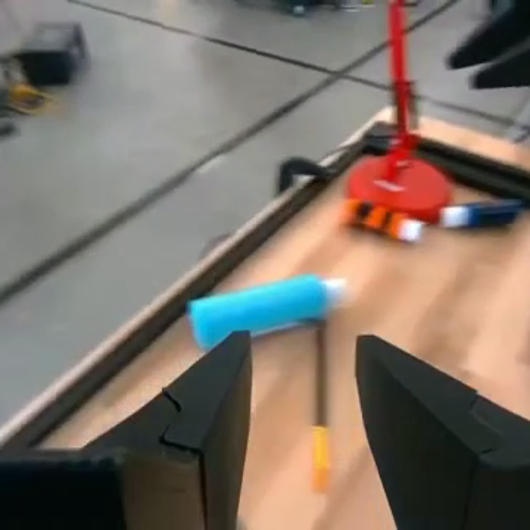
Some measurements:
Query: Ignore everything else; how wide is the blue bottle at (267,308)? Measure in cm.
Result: 5 cm
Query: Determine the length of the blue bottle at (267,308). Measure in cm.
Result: 16 cm
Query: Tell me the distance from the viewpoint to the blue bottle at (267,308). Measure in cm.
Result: 48 cm
